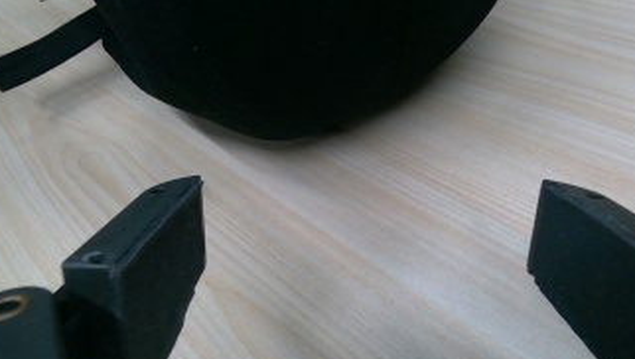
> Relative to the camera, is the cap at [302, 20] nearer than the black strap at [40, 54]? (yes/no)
yes
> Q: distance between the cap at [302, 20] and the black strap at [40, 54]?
16.7 cm
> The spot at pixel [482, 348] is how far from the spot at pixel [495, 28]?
16.3 cm
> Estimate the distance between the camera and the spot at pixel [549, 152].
16.1 cm
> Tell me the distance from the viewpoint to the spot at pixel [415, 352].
12.4 cm
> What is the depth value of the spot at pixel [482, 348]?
12.1 cm
